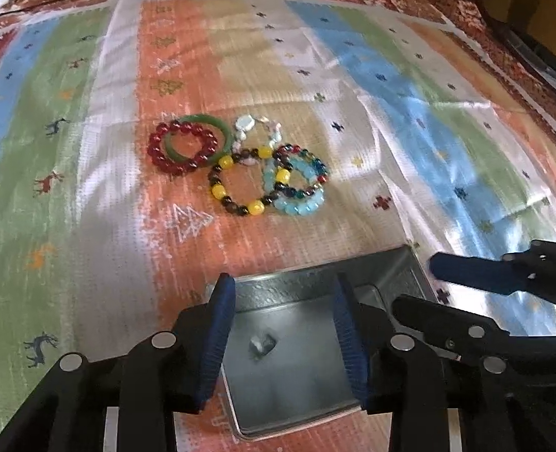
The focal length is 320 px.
depth to the spot at pixel x=277, y=77: 15.8in
viewer distance to the spot at pixel x=476, y=95: 20.4in
the spot at pixel x=428, y=118 camera distance: 16.5in
distance camera to the spot at pixel x=225, y=33: 17.9in
